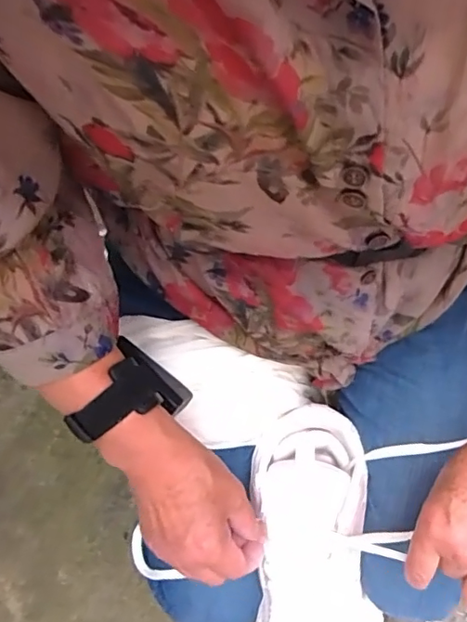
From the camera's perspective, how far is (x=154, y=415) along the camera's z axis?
346 millimetres

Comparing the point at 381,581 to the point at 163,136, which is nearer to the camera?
the point at 163,136

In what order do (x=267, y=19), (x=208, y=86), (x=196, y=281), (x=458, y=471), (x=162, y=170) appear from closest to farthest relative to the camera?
(x=267, y=19) → (x=208, y=86) → (x=162, y=170) → (x=458, y=471) → (x=196, y=281)

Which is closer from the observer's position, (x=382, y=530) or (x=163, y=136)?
(x=163, y=136)

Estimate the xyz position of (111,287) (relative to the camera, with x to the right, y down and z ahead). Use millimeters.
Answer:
(-77, -13, 373)

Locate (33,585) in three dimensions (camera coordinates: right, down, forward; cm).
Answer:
(-30.5, 43.2, 84.3)

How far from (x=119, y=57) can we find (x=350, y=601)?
43.6 centimetres

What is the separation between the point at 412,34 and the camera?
7.50 inches

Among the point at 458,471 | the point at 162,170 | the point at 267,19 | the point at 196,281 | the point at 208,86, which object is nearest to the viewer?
the point at 267,19

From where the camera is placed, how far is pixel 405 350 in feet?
1.440

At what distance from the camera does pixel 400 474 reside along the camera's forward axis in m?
0.415

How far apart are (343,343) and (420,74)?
0.683 ft

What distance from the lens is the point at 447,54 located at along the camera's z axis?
0.189 meters

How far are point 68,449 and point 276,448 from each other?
54.4 cm

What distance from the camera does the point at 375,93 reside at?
20.5 centimetres

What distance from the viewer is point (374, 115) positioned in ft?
0.681

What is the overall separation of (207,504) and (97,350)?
0.122m

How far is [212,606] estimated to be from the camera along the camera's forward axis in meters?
0.431

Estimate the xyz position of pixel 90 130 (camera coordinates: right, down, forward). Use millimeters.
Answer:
(-55, -72, 238)

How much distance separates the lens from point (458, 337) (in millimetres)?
435

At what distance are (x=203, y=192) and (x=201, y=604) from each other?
1.141 ft

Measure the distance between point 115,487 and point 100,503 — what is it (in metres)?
0.035

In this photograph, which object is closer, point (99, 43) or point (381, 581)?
point (99, 43)
